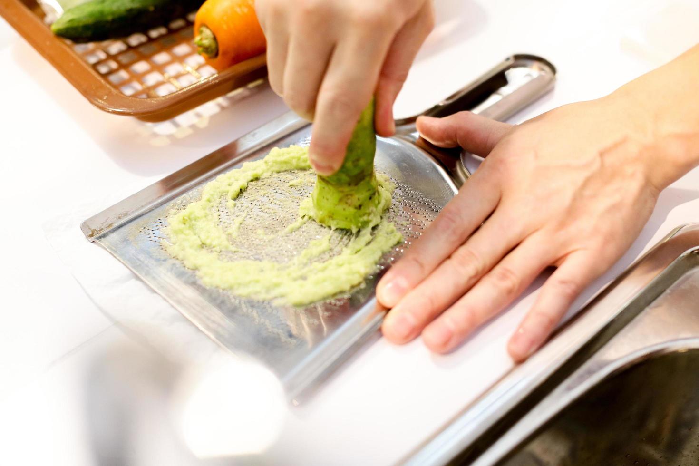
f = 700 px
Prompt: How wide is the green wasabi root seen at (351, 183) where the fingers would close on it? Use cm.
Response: approximately 3.5 cm

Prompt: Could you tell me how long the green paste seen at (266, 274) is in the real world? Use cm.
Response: approximately 11.0 cm

